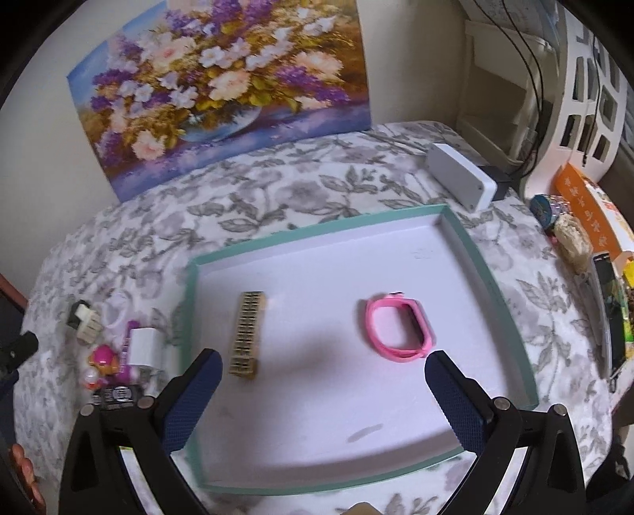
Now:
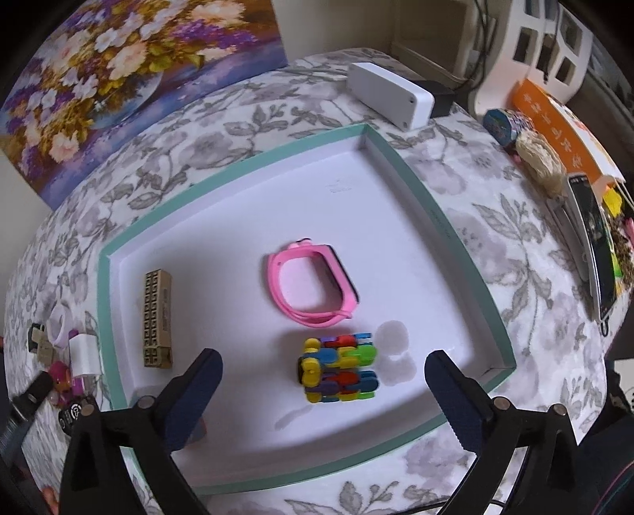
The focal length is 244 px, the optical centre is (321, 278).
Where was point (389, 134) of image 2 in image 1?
[458, 213]
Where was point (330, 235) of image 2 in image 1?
[414, 292]
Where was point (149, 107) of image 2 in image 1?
[242, 137]
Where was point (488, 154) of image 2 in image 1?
[531, 236]
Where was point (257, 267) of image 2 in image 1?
[353, 308]
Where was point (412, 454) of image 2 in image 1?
[452, 472]
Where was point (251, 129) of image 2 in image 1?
[345, 187]
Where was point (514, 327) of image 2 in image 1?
[539, 378]
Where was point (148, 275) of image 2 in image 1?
[247, 294]
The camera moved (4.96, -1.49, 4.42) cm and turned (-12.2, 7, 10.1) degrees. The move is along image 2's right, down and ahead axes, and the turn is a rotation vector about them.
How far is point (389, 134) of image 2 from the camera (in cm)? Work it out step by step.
Match in image 1: (458, 213)
Lens distortion: too large to triangulate
Depth by eye ≈ 21.9 cm
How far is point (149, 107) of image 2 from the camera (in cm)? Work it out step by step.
Match in image 1: (242, 137)
Lens distortion: too large to triangulate
Depth by eye ≈ 25.5 cm
